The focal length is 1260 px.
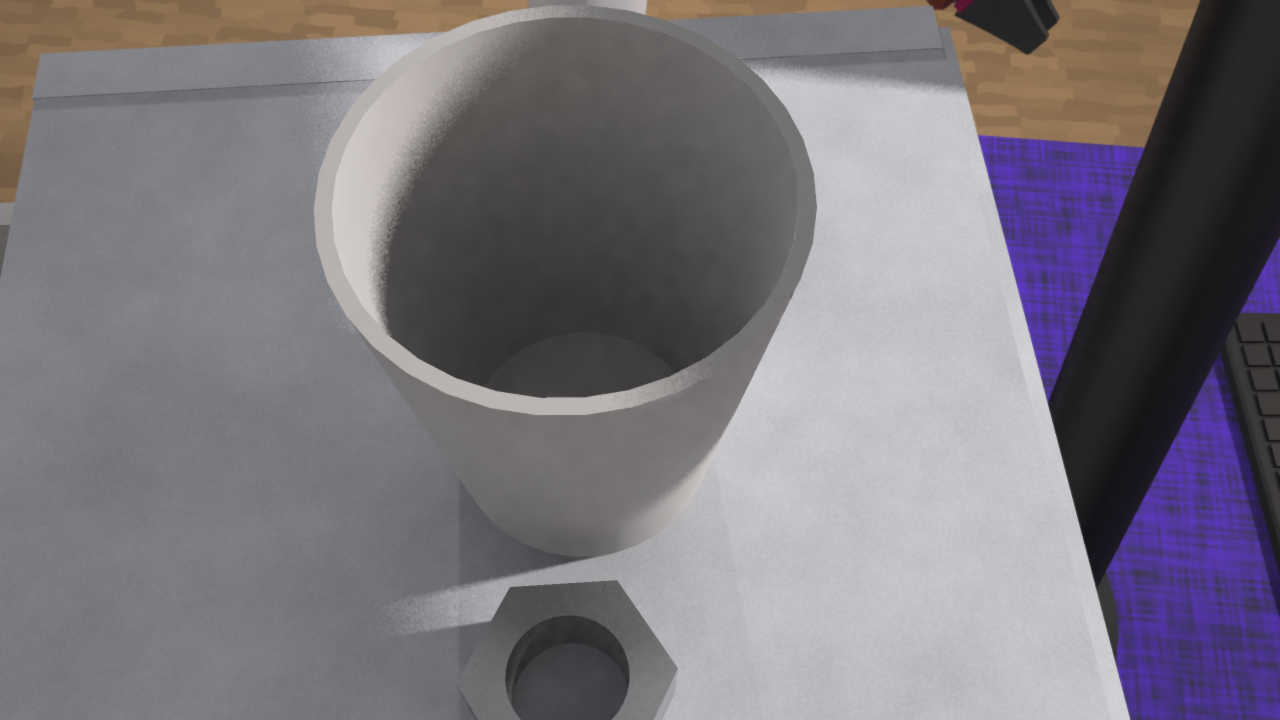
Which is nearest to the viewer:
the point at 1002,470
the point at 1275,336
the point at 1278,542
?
the point at 1002,470

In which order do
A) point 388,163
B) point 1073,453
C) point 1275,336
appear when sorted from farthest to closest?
point 1275,336 → point 1073,453 → point 388,163

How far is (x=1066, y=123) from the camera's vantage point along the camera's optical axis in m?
2.018

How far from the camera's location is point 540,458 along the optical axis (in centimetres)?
21.6

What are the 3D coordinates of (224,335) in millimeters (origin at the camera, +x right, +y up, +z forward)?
(-103, 6, 313)

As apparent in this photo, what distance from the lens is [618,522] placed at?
261mm

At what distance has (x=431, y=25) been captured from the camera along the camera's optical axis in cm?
210.7

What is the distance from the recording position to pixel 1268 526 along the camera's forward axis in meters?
0.828

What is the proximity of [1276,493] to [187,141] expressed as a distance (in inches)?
29.21

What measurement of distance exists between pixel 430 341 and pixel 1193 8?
86.41 inches

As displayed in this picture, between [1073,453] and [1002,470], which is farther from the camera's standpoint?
[1073,453]

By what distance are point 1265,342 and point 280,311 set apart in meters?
0.775

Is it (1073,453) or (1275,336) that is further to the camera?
(1275,336)

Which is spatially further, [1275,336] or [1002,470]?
[1275,336]

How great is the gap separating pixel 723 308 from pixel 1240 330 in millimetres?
738

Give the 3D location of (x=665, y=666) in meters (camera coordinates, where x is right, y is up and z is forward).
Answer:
(0.005, -0.062, 0.254)

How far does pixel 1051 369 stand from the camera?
0.888m

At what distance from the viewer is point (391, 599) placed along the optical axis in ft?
0.922

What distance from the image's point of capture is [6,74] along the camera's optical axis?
204.9cm

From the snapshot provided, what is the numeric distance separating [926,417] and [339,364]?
143 mm

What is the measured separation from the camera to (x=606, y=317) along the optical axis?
30.4cm

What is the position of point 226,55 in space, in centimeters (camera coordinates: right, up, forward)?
(-11.6, 8.6, 35.6)

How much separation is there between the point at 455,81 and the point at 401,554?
11.0 cm
